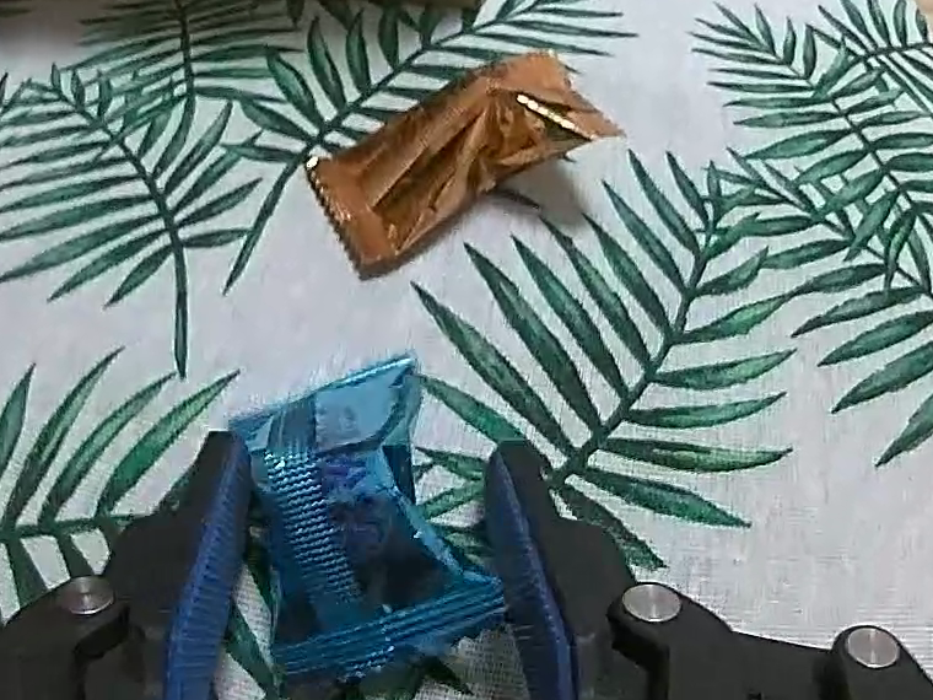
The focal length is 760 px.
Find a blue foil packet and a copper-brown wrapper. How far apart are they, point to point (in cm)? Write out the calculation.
Blue foil packet: at (375, 590), depth ≈ 10.7 cm
Copper-brown wrapper: at (518, 112), depth ≈ 15.7 cm
Difference across the image ≈ 8.7 cm
Depth difference = 15.7 − 10.7 = 5.0 cm
Total distance = √(difference across the image² + depth difference²) = √(8.7² + 5.0²) = 10.0 cm
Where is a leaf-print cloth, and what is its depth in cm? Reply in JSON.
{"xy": [777, 339], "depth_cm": 14.2}
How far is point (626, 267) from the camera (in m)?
0.16
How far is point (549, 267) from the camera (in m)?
0.16
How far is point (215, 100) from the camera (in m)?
0.20
